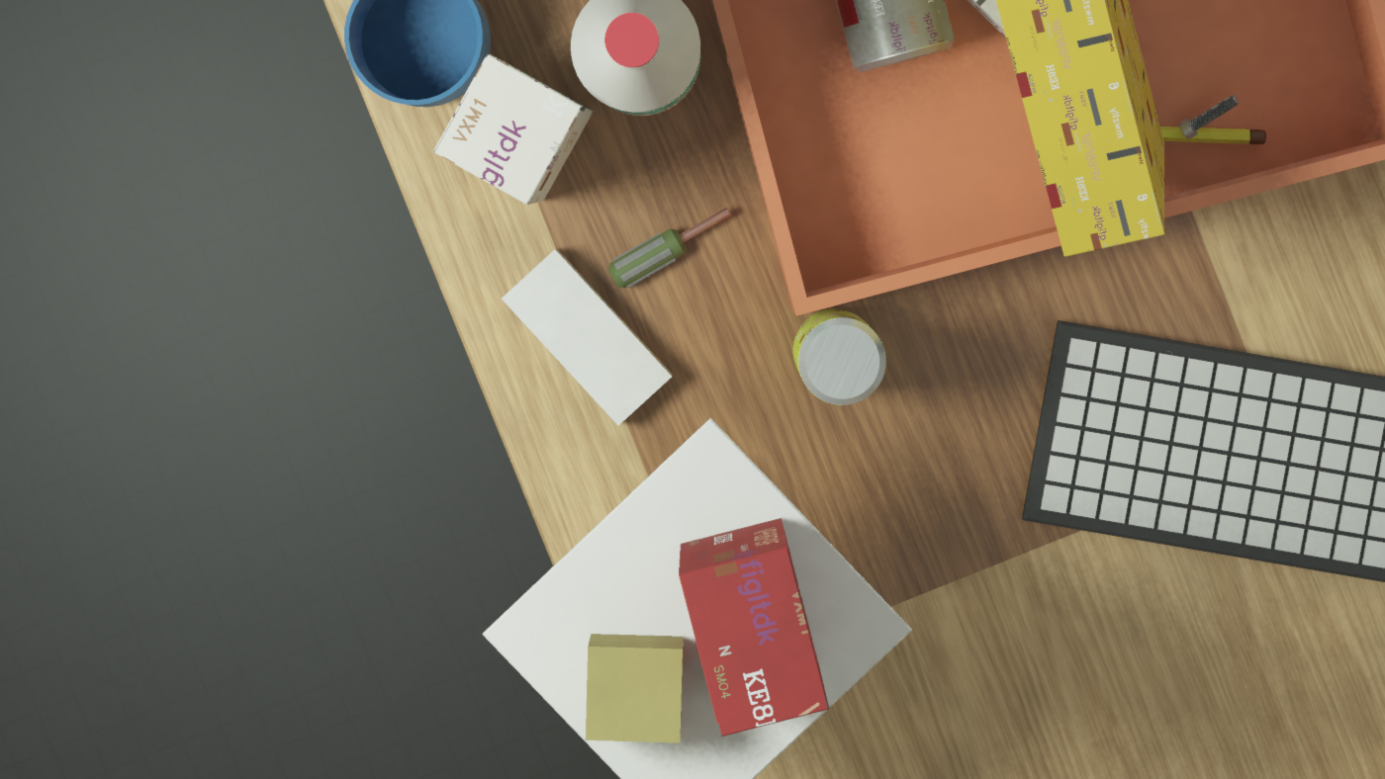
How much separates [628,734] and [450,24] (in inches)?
19.39

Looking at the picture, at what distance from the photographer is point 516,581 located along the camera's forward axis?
3.199 metres

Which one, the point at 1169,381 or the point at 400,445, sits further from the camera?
the point at 400,445

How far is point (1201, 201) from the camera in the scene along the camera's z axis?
2157mm

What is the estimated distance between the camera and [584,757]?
10.530 ft

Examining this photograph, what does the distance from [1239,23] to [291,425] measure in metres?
1.233

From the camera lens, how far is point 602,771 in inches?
126.39

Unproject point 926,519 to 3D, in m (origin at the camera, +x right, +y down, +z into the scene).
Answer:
(0.151, 0.084, 2.246)

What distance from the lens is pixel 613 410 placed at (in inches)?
87.24

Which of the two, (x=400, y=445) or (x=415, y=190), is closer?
(x=415, y=190)

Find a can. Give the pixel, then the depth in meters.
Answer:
[839,357], 2.105 meters

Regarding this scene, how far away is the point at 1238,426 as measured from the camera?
2227mm

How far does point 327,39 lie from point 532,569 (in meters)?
0.519

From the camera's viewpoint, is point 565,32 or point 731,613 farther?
point 565,32

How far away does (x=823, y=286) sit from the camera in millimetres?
2233

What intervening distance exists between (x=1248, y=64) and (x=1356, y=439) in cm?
24.9

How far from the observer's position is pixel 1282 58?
7.293 feet

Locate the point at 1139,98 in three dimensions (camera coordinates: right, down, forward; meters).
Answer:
(0.269, -0.176, 2.104)

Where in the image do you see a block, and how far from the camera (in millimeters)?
(634, 688), 2016 millimeters
